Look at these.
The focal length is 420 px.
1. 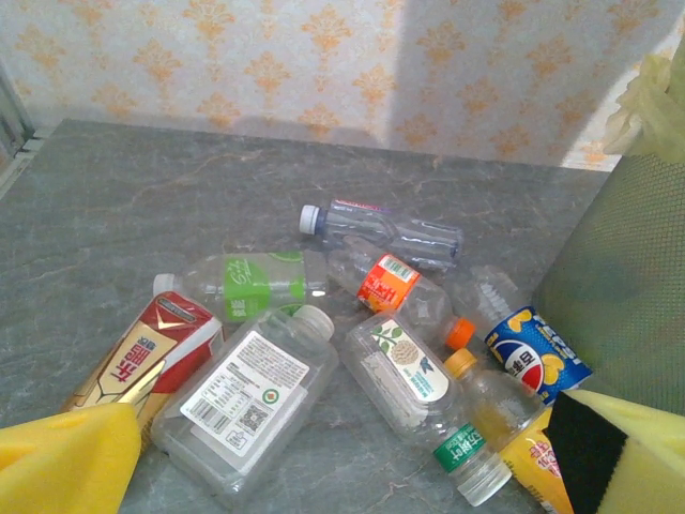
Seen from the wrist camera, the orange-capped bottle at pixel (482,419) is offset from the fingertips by 4.5 inches right.
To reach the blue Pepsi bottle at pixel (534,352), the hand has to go right.
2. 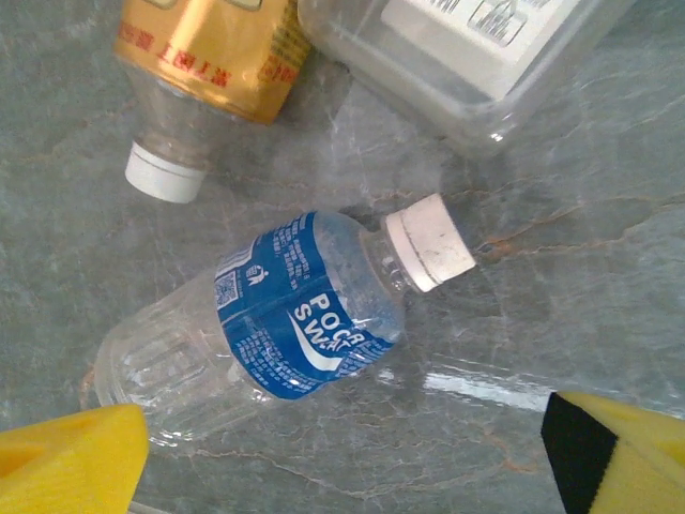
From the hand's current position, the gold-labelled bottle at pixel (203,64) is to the left.
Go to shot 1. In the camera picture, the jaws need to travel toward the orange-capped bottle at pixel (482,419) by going down.
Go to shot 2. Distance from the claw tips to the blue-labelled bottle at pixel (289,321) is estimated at 2.1 inches.
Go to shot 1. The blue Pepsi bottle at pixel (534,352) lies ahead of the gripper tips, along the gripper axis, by 9.1 inches.
